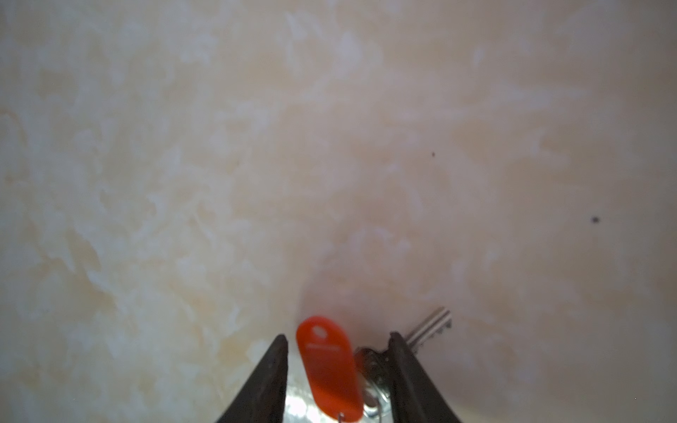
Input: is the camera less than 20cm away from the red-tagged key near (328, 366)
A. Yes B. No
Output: A.
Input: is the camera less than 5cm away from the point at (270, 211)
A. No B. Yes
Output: A.
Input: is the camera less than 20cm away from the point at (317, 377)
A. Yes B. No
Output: A.
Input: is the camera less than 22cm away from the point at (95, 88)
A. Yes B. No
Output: A.
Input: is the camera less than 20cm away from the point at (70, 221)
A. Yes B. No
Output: A.
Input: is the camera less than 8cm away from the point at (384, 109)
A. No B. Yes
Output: A.
